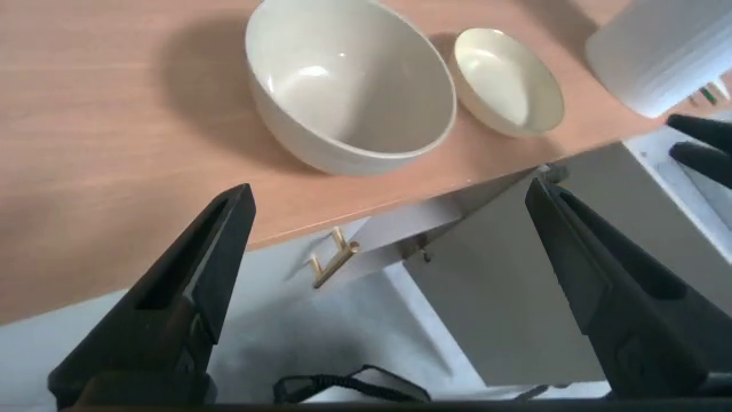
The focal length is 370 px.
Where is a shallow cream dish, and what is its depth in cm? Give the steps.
Position in the image: (508, 81)
Edge pixels: (456, 37), (549, 130)
Size in pixels = √((549 − 456)² + (130 − 37)²) = 132 px
True size ≈ 13.9 cm
Depth = focal length × true size / size in pixels = 370 × 13.9 / 132 = 39.0 cm
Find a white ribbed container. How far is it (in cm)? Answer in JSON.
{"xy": [658, 52], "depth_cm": 47.3}
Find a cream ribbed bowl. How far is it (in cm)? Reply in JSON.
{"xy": [343, 93], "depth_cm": 30.6}
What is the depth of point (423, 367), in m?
1.044
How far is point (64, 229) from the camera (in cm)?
19.9
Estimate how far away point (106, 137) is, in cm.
22.9
